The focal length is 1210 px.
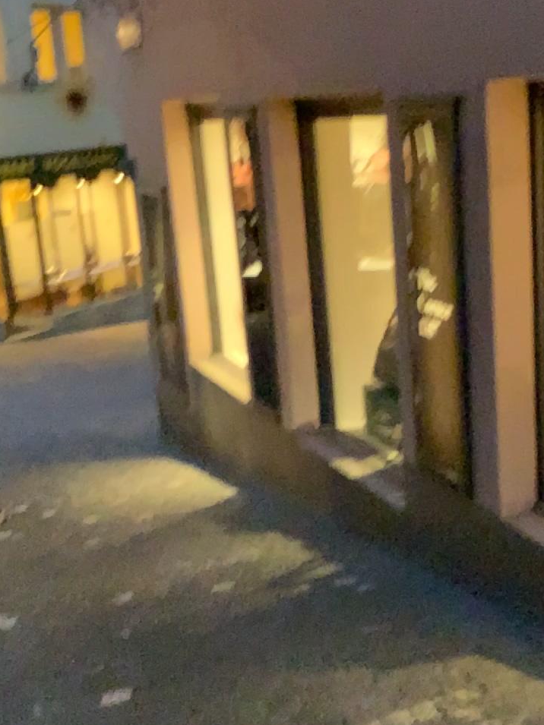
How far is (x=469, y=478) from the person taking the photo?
14.4 ft

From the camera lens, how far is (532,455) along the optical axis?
424cm

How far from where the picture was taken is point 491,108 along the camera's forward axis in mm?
3959

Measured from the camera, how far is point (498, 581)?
4.40 m

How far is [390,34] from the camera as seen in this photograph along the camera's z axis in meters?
4.58

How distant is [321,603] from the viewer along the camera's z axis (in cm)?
446

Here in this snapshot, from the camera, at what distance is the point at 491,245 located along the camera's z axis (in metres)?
4.08

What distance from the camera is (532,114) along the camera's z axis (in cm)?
393

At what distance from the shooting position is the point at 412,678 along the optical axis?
11.8ft
